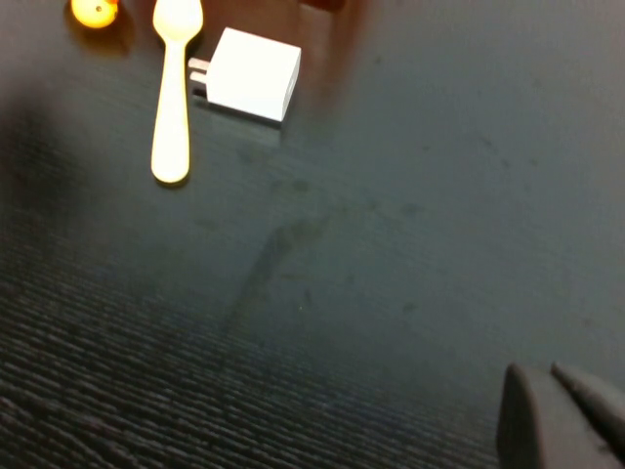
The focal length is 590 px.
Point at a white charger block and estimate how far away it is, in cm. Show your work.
Pixel: (252, 70)
Opposite edges: (241, 110), (261, 37)
Size in pixels = sqrt((261 - 241)^2 + (110 - 37)^2) = 76 px
Physical size: about 5.0 cm
Depth = focal length * physical size / size in pixels = 590 * 5.0 / 76 = 38.8 cm
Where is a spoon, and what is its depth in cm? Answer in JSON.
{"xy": [179, 19], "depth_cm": 42.3}
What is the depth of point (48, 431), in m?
0.31
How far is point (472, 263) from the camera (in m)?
0.38
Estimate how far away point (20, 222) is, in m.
0.35
